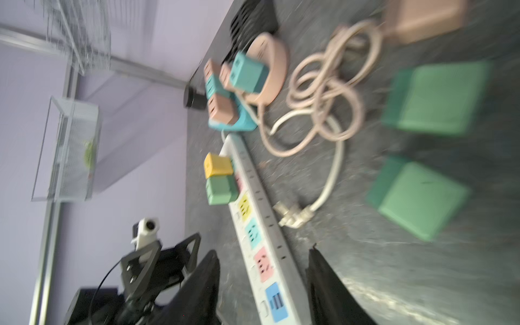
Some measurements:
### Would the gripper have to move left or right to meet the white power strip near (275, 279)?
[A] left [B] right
B

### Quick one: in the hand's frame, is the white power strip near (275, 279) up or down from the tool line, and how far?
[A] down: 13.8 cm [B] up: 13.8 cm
A

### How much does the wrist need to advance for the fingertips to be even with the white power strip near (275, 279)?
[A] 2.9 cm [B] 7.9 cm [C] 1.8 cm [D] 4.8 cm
B

